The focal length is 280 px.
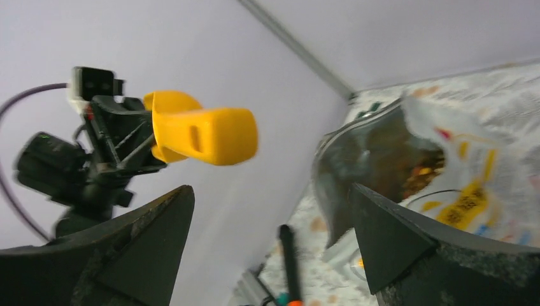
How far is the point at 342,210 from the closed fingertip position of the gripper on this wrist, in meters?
0.23

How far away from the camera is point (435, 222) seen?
92 mm

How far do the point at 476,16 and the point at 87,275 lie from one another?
714mm

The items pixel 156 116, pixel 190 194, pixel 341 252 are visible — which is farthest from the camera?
pixel 341 252

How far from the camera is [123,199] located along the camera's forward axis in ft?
1.29

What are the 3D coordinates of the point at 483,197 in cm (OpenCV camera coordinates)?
(20.1, 4.0, 26.0)

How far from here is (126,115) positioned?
0.993 feet

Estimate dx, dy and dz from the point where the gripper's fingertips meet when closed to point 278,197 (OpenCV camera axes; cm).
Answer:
(2.2, 12.5, 81.4)

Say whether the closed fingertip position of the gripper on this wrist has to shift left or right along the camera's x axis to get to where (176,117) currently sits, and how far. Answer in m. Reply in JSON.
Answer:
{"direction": "left", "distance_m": 0.054}

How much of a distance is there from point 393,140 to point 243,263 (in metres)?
0.71

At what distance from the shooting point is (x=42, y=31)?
2.148ft

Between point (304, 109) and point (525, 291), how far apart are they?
943 millimetres

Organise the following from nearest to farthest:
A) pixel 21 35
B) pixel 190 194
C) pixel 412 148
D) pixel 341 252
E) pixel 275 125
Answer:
pixel 190 194 < pixel 341 252 < pixel 412 148 < pixel 21 35 < pixel 275 125

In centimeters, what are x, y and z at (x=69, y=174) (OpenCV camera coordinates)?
(-25.0, 2.3, 33.6)

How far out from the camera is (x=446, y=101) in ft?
2.14

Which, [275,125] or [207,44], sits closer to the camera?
[207,44]

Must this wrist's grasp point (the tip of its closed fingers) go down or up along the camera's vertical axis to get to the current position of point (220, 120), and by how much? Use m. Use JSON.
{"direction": "up", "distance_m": 0.032}

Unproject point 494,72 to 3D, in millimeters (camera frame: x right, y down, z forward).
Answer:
(485, -181, 595)

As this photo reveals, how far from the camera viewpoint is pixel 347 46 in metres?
0.81

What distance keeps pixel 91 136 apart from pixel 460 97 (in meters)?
0.72

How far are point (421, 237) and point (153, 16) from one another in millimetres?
867

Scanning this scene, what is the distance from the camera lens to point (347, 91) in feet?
3.34

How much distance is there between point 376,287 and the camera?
11.3 cm

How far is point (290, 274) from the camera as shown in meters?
0.71

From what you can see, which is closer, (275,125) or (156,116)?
(156,116)

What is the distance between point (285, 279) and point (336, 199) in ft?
1.40

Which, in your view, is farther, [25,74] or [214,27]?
[214,27]
